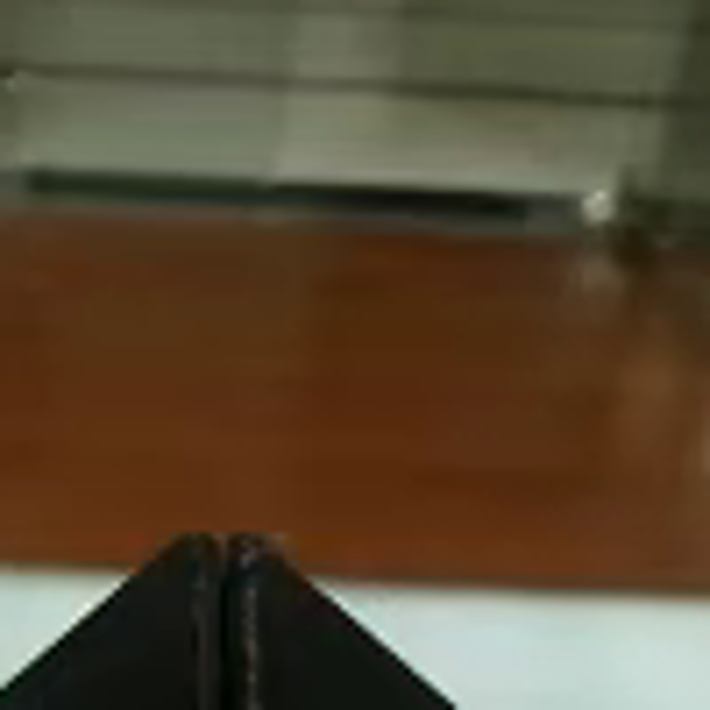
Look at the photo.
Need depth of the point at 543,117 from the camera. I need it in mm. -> 1221mm
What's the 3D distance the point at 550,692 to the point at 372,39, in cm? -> 64cm
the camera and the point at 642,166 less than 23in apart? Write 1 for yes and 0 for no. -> 0
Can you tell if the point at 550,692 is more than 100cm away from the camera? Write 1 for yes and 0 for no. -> 0
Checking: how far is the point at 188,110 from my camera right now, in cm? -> 120cm
